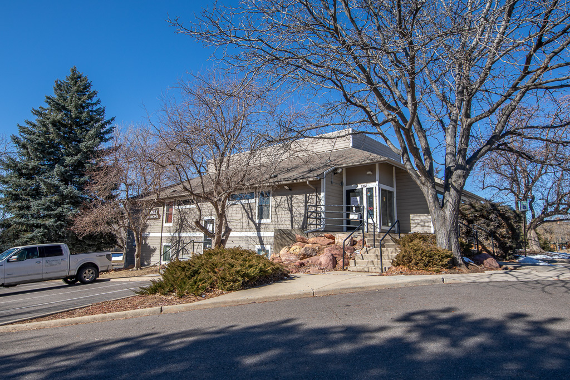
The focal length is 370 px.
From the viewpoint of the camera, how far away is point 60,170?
890 inches

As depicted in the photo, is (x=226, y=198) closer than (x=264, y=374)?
No

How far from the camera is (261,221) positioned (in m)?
18.1

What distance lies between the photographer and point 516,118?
1328 centimetres

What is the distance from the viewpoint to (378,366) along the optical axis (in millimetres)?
4066

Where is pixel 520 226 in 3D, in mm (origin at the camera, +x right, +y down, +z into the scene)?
(8992, 1401, 14188)

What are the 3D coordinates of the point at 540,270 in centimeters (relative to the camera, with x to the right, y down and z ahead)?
(730, 229, 1062)

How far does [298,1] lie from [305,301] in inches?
277

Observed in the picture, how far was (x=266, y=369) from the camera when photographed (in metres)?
4.17

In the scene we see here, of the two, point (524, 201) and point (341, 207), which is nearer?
point (341, 207)

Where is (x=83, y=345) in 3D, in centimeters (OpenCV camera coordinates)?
(-302, 233, 558)

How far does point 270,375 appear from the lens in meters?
4.01

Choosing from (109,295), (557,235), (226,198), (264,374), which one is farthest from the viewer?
(557,235)

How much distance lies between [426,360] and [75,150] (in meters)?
24.9

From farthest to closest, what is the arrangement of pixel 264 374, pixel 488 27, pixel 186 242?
1. pixel 186 242
2. pixel 488 27
3. pixel 264 374

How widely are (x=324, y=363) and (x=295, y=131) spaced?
727 cm

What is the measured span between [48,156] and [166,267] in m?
18.5

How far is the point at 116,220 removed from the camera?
2077cm

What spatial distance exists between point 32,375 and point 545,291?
28.1ft

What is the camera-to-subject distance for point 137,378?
164 inches

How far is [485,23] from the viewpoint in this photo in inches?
289

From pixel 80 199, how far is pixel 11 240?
187 inches

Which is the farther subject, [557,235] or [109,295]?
[557,235]
